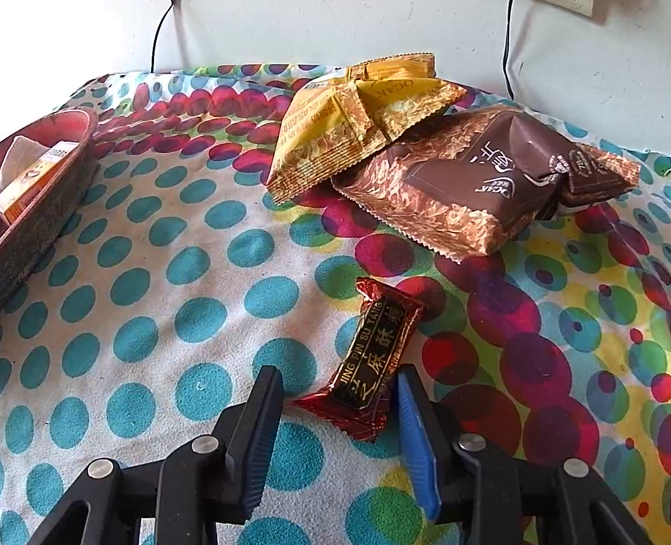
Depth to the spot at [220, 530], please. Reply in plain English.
The depth of the spot at [220, 530] is 9.3 centimeters.
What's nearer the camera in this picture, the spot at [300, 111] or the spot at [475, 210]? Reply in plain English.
Checking the spot at [300, 111] against the spot at [475, 210], the one with less depth is the spot at [475, 210].
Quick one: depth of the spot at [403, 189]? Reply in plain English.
The camera is separated from the spot at [403, 189] by 15.5 centimeters.
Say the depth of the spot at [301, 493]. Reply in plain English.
The spot at [301, 493] has a depth from the camera of 10.2 centimeters.
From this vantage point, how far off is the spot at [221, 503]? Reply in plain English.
The spot at [221, 503] appears at a camera distance of 6.2 centimeters.
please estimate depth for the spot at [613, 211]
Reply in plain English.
The z-distance from the camera to the spot at [613, 211] is 19.0 centimeters.
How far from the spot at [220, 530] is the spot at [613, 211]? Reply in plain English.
Measured in 3D, the distance from the spot at [613, 211] to the spot at [220, 530] is 28.1 centimeters.
